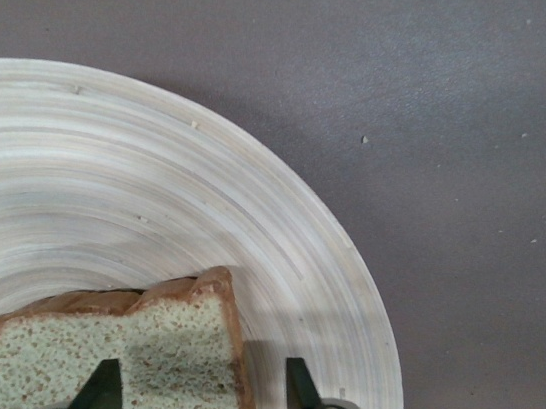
gripper-frame vertical shift to the plate at <60, 176> - Up: 8 centimetres.
pre-approach TCP alignment for the bread at <173, 335> - Left: 1 centimetre; up: 2 centimetres.
the plate at <60, 176> lateral position vs fingertips - Left: 6 centimetres.
